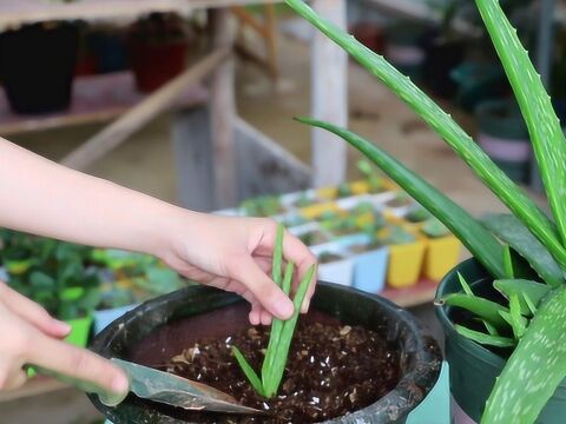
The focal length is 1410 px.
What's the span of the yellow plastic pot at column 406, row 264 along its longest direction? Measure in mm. 90 millimetres.
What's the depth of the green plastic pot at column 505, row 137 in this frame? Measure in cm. 330.4 centimetres.
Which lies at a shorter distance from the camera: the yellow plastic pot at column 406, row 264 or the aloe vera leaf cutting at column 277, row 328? The aloe vera leaf cutting.
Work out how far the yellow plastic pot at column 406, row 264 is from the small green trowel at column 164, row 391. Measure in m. 1.055 metres.
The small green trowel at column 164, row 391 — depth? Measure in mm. 1335 millimetres.
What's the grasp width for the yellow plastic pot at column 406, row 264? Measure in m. 0.061 metres.
